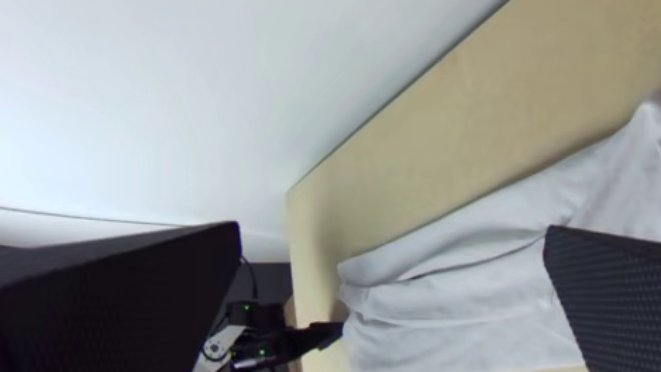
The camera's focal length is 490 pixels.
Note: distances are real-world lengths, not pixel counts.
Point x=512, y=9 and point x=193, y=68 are 15.3 inches apart.
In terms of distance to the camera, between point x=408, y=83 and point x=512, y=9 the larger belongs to point x=408, y=83.
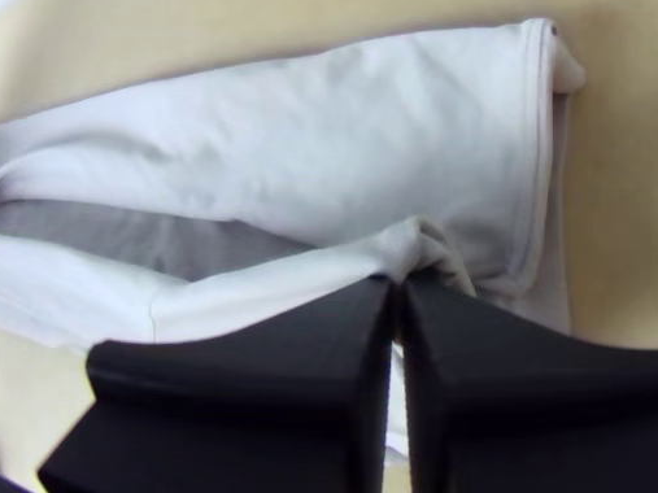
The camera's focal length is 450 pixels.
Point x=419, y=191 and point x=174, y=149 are 5.8 inches apart.
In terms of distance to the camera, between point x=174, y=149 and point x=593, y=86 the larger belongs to point x=174, y=149.
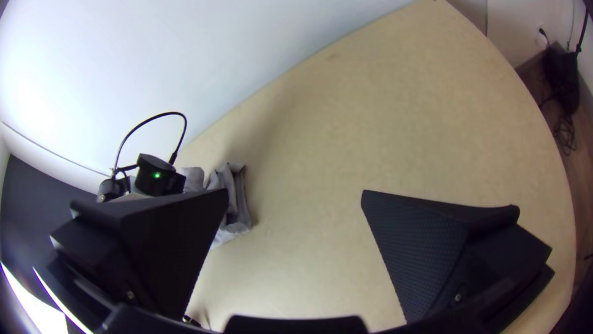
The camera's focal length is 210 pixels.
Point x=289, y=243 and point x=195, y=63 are 18.2 inches apart.
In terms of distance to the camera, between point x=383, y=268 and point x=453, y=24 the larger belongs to point x=453, y=24.
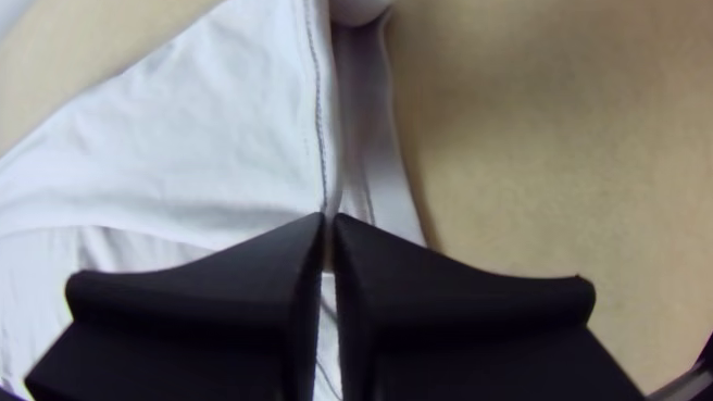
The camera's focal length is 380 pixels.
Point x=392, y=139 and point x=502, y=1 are 3.1 inches apart.
